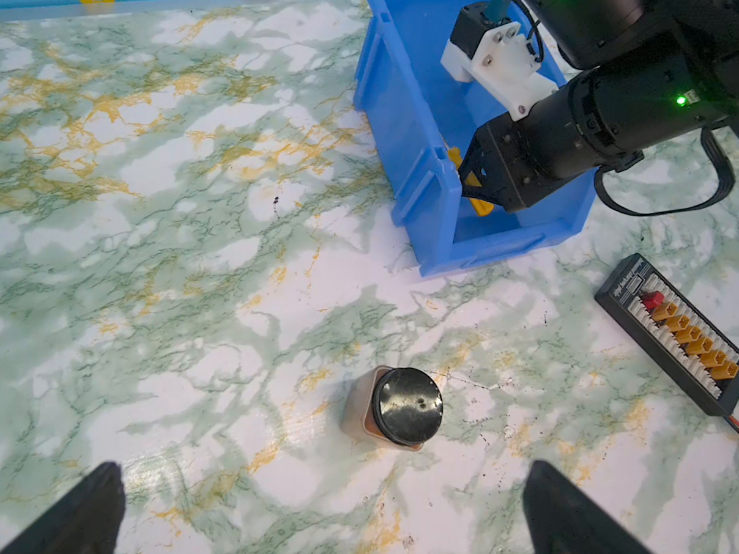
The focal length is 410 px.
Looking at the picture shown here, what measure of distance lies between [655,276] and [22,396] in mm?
584

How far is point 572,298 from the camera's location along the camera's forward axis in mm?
449

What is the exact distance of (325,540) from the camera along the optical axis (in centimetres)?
31.7

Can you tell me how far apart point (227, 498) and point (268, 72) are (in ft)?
1.293

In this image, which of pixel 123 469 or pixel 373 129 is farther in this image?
pixel 373 129

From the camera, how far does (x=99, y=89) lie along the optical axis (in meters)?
0.378

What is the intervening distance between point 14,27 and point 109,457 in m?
0.418

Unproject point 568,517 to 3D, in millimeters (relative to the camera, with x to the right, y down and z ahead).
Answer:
(36, 42, 85)

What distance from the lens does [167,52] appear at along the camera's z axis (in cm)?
41.3

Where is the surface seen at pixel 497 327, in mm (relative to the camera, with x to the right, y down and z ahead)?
(119, 43, 415)

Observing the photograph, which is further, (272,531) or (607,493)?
(607,493)

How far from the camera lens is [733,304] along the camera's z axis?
19.74 inches

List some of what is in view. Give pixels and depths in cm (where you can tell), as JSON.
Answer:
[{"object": "bin", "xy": [408, 116], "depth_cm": 35.8}, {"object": "yellow handle", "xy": [480, 205]}]

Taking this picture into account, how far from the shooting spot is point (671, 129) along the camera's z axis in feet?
0.794

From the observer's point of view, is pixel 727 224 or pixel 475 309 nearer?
pixel 475 309

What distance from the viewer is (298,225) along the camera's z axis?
391mm

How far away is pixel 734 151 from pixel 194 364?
2.323ft

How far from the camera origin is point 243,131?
40.7 centimetres
